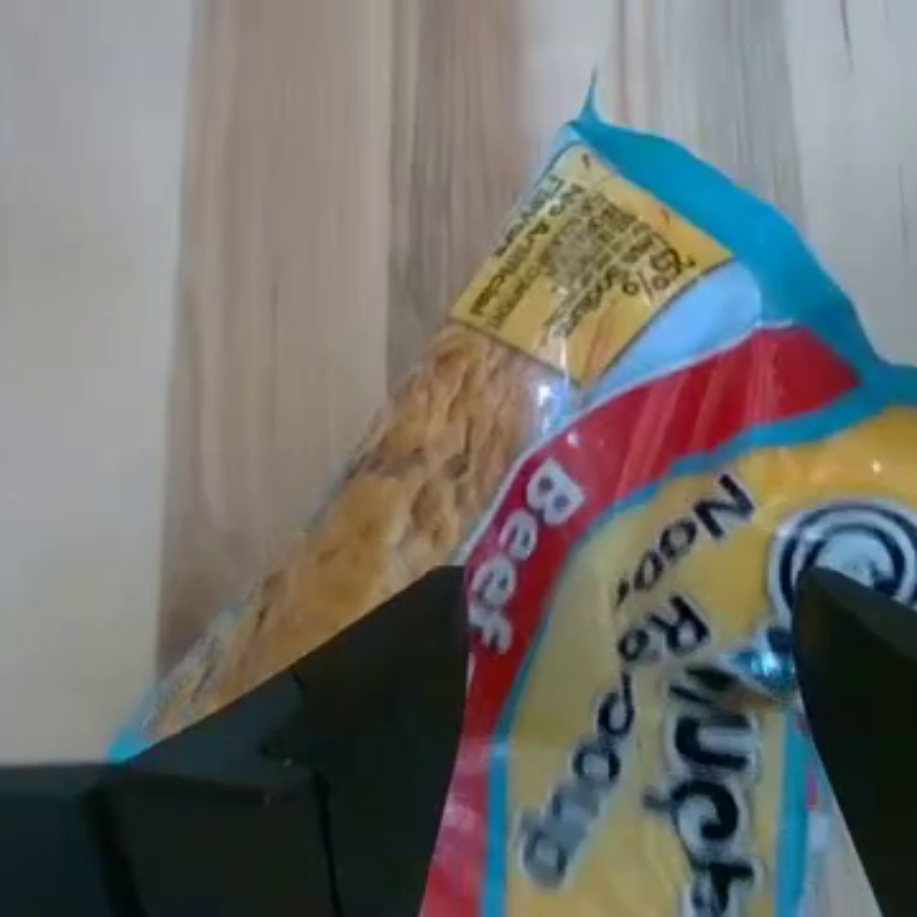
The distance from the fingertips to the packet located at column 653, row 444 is 22 mm.
